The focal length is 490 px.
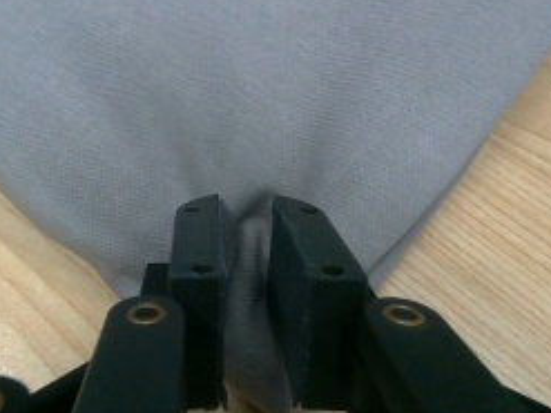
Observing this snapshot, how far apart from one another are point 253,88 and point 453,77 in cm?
5.2

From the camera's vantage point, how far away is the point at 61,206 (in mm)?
93

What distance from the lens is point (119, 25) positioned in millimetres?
118

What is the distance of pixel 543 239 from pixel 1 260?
0.137 m

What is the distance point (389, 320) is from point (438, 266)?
6.0 cm

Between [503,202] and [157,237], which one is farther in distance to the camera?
[503,202]

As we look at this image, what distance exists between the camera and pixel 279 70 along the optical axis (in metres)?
0.119

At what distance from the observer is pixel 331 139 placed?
113 millimetres

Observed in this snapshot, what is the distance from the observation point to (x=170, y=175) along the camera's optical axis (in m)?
0.100

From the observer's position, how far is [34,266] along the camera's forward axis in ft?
0.355

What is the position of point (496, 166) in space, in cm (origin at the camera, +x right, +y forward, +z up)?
(6.0, 14.5, 1.1)

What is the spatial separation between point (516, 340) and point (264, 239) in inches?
2.61

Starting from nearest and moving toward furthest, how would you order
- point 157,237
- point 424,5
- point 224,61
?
1. point 157,237
2. point 224,61
3. point 424,5

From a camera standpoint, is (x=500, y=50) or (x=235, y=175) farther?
(x=500, y=50)

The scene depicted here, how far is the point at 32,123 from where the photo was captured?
0.321 ft

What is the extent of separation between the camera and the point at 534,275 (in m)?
0.131

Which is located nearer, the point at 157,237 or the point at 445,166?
the point at 157,237

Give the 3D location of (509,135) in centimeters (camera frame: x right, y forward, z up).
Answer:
(6.6, 15.2, 2.0)

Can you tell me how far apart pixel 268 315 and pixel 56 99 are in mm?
66

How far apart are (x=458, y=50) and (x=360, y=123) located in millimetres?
39

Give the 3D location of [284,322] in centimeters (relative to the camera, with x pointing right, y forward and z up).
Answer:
(0.1, 8.4, -2.0)

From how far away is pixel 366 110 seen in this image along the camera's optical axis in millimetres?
118

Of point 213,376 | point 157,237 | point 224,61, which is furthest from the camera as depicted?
point 224,61
